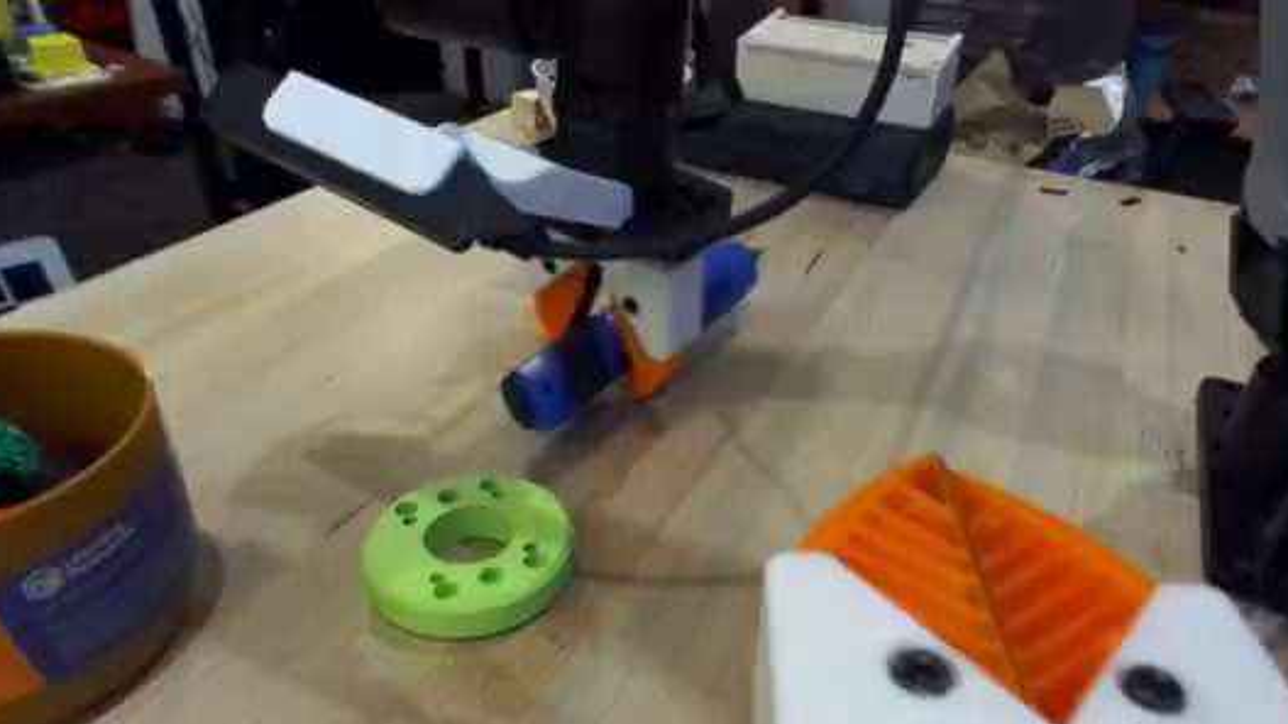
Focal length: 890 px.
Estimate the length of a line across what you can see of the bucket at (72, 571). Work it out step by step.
Real span ≈ 14.6 cm
Opposite edges: (72, 336), (72, 717)
Apparent span = 717 - 336 = 381 px
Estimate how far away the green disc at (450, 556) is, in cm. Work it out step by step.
Real span ≈ 8.6 cm
Opposite edges: (362, 556), (570, 556)
Apparent span = 570 - 362 = 208 px
Depth = focal length · real span / apparent span = 890 · 8.6 / 208 = 36.8 cm
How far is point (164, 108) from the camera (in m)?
3.382
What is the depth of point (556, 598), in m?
0.386
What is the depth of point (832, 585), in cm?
12.7
